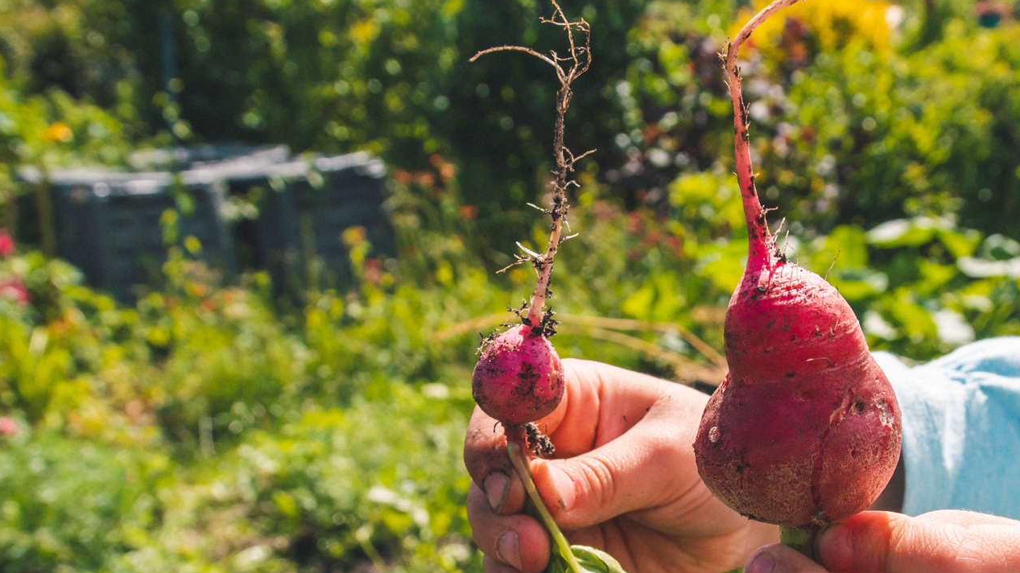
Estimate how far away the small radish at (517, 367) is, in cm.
32.5
